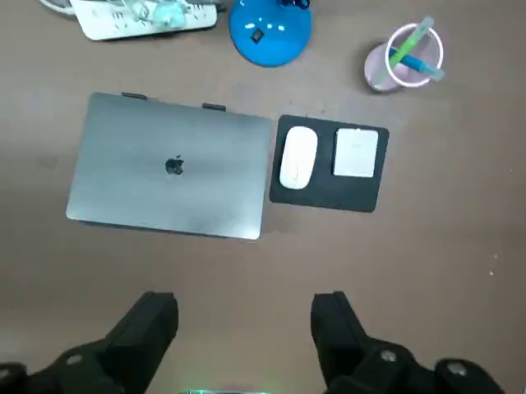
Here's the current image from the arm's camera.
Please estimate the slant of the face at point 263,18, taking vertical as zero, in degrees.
81
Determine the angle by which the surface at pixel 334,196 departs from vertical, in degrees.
90
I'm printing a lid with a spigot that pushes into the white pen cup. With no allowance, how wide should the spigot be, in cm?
8
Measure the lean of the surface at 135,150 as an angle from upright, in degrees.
72
